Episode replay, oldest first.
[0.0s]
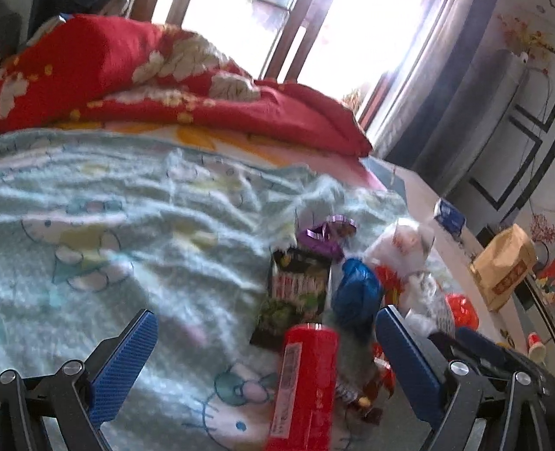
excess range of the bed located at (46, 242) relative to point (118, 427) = 5.6 centimeters
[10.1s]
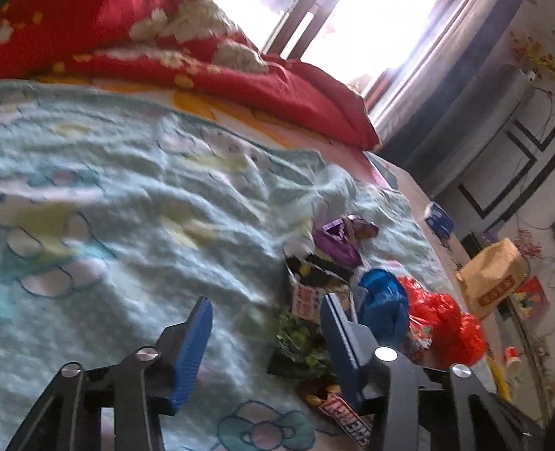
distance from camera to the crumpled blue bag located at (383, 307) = 14.5 centimeters
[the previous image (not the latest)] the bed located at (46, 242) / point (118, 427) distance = 14.3 centimeters
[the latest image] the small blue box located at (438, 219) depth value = 96.8 centimeters
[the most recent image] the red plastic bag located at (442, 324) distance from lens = 19.6 centimeters
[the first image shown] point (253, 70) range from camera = 144.6 centimeters
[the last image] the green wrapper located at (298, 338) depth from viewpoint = 13.7 centimeters
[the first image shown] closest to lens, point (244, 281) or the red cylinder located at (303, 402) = the red cylinder located at (303, 402)
